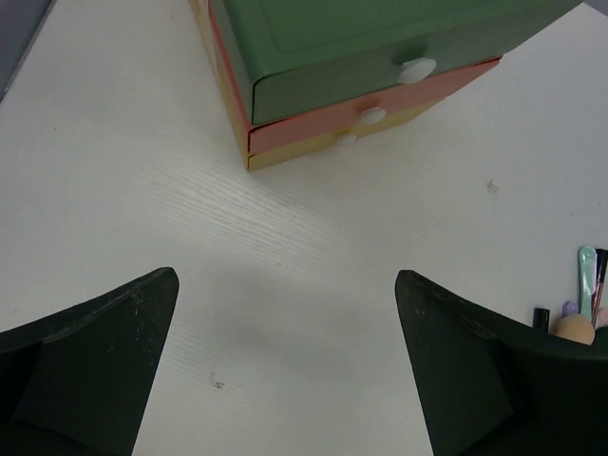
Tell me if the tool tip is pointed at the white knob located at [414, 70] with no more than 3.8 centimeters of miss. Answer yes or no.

no

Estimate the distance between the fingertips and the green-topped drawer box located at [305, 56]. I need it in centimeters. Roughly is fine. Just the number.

9

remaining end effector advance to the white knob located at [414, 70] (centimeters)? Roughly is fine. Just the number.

11

